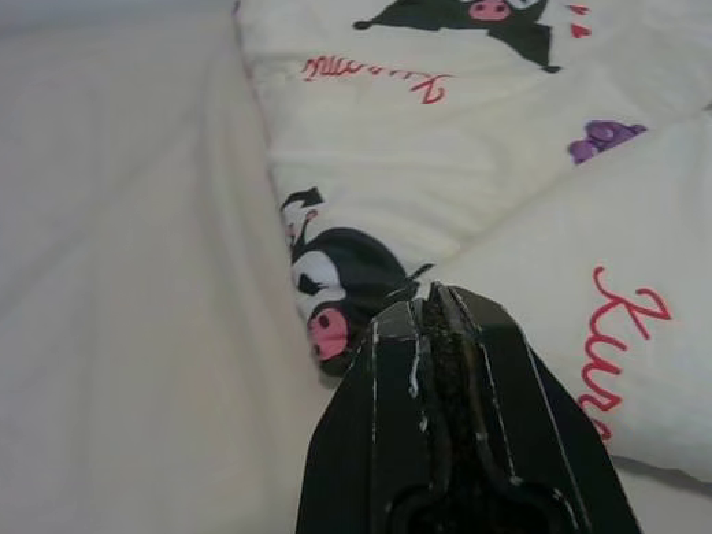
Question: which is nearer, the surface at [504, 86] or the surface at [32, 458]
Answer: surface at [32, 458]

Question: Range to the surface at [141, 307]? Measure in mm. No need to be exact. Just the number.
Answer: 422

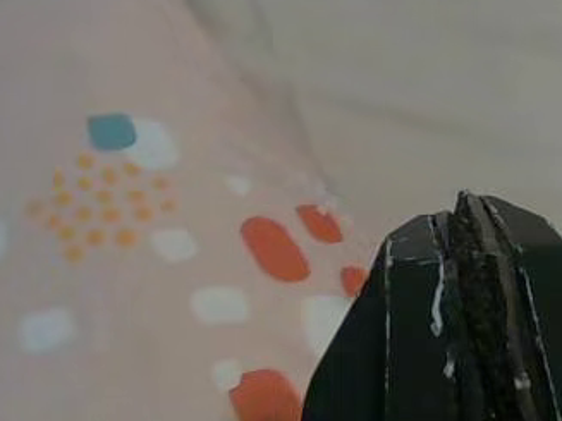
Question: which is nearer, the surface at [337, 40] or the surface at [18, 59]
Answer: surface at [18, 59]

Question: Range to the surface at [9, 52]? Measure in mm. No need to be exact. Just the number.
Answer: 367

